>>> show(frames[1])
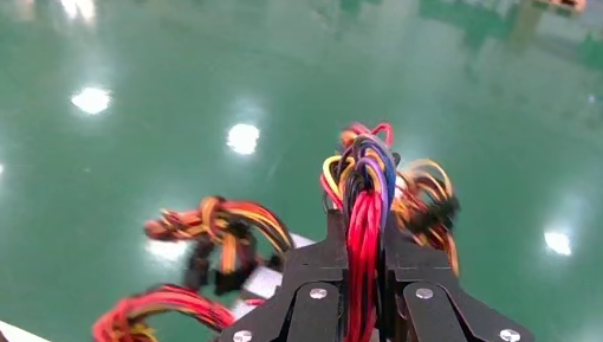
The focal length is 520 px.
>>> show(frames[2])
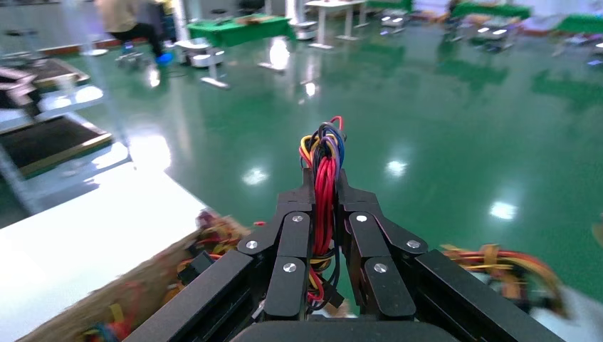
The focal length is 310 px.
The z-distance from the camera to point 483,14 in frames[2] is 4.44 m.
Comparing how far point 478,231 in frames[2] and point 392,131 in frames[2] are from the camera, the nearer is point 478,231 in frames[2].
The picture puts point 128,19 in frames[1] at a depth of 2.93 m.
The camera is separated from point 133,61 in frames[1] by 2.59 m.
